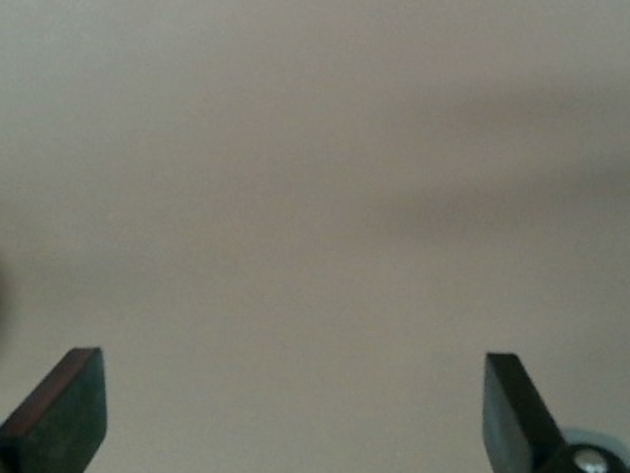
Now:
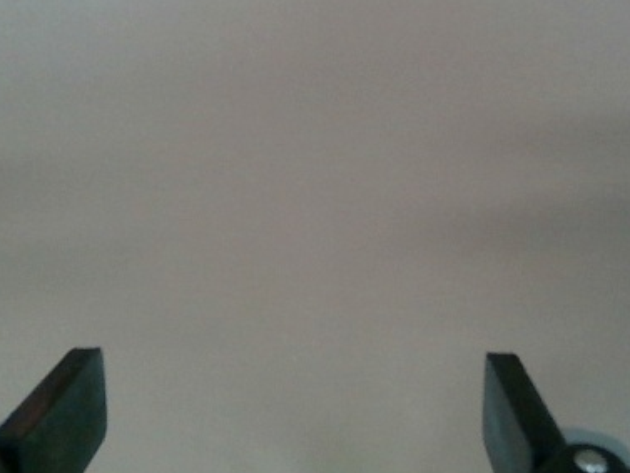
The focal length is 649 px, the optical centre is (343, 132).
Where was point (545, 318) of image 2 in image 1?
out of view
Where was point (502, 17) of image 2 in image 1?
[609, 82]
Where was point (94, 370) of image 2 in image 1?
on the gripper
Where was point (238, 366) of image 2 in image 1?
[338, 465]
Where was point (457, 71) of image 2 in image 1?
[563, 141]
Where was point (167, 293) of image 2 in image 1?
[260, 393]
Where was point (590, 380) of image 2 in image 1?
out of view
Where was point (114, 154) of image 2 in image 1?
[198, 251]
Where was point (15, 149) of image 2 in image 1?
[91, 252]
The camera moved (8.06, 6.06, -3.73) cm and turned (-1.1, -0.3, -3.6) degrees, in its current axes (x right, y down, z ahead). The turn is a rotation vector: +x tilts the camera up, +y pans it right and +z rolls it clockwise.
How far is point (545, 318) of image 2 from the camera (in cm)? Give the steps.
Match in image 1: out of view, so can't triangulate
Depth by eye ≈ 59.8 cm
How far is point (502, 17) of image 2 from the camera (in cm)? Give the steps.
Match in image 1: (609, 82)
Lens distortion: small
With the camera's turn undone = (609, 82) rotated by (1.1, 0.3, 3.6) degrees = (616, 86)
Parallax in x = 616 - 502 = 114 px
Pixels from centre = 616 - 343 = 273 px
Depth = (focal length · move right - pixels from centre · move ahead) / parallax = (649 · 8.06 - 273 · (-3.73)) / 114 = (5230.94 - (-1018.29)) / 114 = 6249.23 / 114 = 54.8 cm
